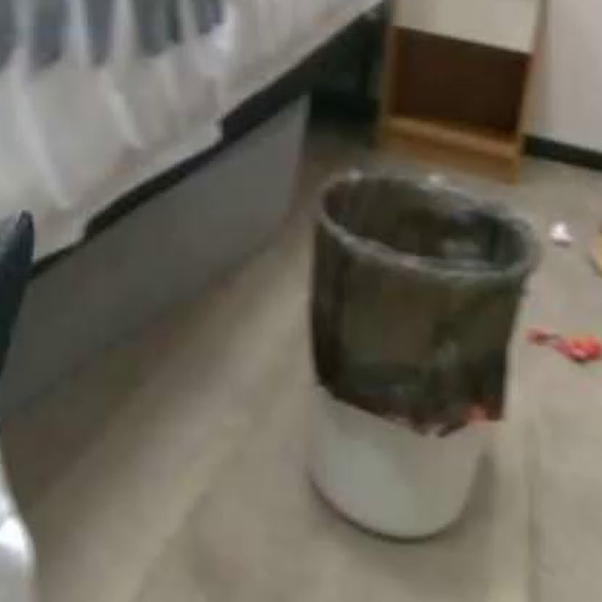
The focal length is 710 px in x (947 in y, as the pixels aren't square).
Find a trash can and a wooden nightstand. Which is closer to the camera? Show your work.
Trash can: at (395, 411), depth ≈ 70.8 cm
Wooden nightstand: at (467, 32), depth ≈ 181.4 cm
Depths: 70.8 < 181.4
Answer: trash can
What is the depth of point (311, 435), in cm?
81.7
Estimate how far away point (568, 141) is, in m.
2.08
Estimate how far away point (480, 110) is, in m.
2.05
